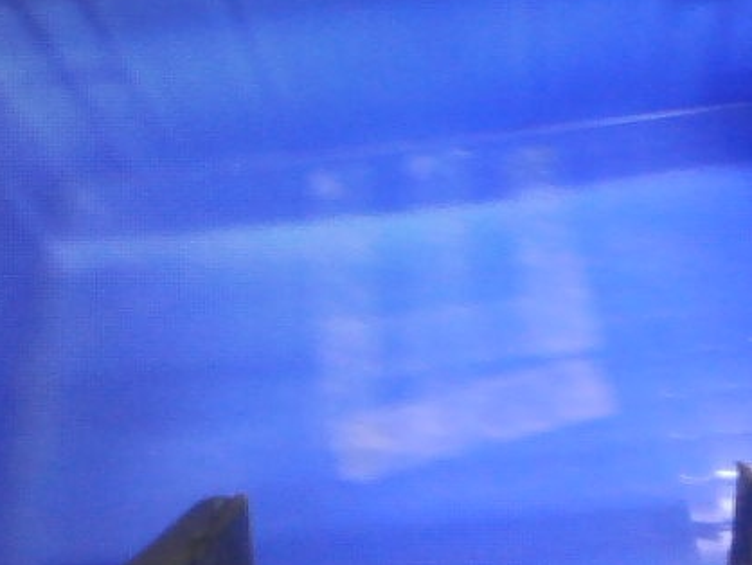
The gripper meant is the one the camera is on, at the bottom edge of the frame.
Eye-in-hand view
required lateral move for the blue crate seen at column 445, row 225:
left
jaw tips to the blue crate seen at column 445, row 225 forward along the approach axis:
0.338 m
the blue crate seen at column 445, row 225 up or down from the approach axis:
down
